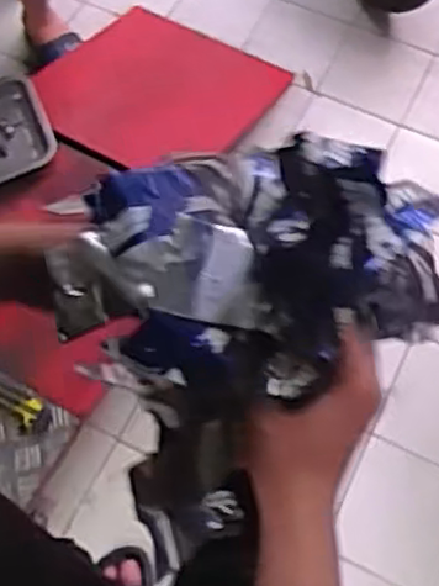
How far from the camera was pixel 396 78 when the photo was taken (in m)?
1.820

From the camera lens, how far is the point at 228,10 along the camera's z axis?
1.955 metres

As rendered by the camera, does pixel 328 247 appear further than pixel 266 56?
No

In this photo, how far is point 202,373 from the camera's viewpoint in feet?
1.593

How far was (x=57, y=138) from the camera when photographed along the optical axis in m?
1.622

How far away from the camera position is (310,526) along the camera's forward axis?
1.602 feet

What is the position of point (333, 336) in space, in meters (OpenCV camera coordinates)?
(0.071, 0.026, 0.518)

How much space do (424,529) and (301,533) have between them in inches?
42.71

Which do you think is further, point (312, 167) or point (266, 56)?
point (266, 56)

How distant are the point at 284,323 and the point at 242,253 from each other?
5.1 centimetres

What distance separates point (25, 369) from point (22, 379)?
0.016 metres

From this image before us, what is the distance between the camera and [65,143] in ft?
5.339

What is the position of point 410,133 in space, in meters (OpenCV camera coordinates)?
(0.419, -0.347, 1.771)

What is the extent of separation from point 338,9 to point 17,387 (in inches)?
44.34

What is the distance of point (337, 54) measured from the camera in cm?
188.1

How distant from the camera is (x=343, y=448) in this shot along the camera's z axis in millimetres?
503

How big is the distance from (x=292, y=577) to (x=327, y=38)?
1.619 meters

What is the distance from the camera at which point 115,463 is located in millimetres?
1593

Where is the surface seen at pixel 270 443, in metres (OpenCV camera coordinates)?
(0.031, 0.087, 0.510)

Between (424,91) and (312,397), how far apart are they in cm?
143.9
